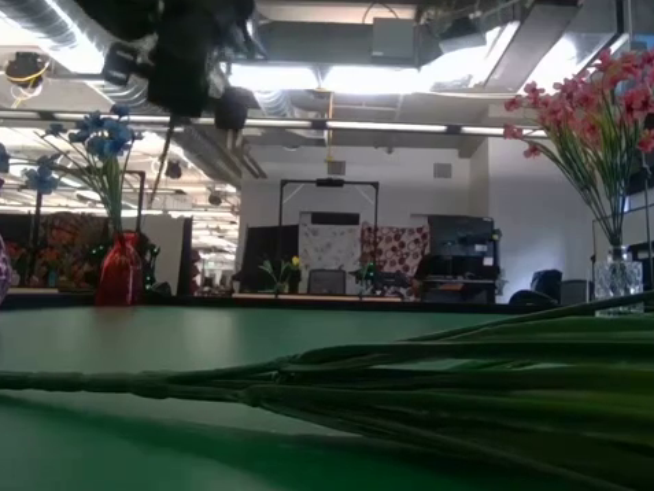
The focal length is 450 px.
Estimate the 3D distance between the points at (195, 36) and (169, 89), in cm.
9.8
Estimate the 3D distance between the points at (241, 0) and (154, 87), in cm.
16.8
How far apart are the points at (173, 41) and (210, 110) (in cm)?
14.1
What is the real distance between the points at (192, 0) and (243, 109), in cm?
15.2
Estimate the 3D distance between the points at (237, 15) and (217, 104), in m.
0.128
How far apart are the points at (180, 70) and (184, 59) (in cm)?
1.3
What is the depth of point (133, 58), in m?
0.582
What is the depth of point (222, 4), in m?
0.527
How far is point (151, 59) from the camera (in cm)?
48.8
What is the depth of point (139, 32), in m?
0.513
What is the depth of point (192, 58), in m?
0.504
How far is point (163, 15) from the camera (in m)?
0.536
